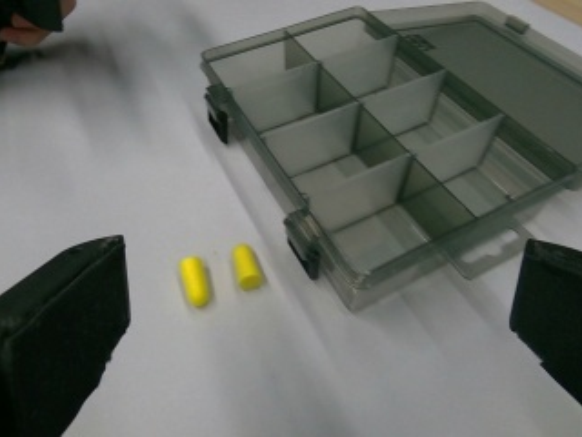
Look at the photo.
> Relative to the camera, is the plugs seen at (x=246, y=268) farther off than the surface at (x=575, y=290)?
Yep.
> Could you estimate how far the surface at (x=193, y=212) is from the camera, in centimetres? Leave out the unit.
23.7
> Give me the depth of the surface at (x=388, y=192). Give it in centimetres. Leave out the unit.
22.2
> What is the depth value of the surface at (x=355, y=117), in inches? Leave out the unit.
9.4
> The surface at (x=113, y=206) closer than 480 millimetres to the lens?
Yep.
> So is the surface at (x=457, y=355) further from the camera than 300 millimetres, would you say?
Nope.
